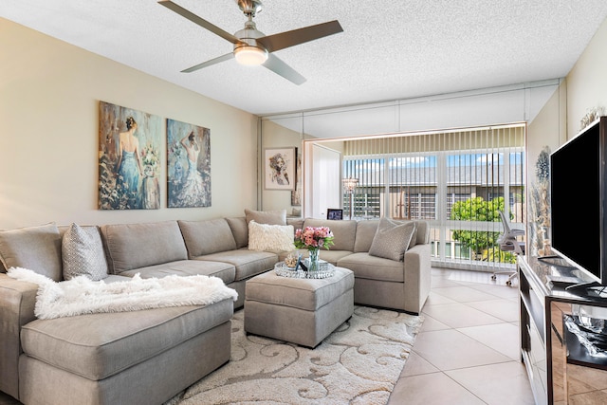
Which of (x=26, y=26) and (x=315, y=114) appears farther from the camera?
(x=315, y=114)

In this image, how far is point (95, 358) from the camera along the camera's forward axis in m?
1.52

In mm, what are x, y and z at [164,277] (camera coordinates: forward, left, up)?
(2693, 1095, -590)

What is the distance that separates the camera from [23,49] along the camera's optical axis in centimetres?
278

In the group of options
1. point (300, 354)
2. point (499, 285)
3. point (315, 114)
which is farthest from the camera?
point (315, 114)

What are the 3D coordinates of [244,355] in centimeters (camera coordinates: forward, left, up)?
(244, 42, -109)

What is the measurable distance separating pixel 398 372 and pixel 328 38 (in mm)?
2650

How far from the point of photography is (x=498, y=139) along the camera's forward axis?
530cm

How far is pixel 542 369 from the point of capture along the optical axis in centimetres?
165

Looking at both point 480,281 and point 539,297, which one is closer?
point 539,297

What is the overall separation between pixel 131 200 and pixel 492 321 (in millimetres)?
3789

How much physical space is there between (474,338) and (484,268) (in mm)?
2952

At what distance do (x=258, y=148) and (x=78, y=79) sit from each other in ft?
9.57

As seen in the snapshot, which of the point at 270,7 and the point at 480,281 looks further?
the point at 480,281

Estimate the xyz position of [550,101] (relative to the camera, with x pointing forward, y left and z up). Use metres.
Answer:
(4.02, -2.90, 1.19)

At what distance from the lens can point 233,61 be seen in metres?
3.46

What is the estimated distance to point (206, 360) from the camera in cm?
211

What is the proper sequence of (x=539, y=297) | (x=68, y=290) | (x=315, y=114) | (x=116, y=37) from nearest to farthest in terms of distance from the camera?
(x=539, y=297), (x=68, y=290), (x=116, y=37), (x=315, y=114)

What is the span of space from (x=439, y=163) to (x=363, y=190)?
4.45 ft

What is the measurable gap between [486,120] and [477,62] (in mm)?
1194

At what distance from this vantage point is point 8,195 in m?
2.70

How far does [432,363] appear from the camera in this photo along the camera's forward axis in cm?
237

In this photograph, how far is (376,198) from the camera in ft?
20.1
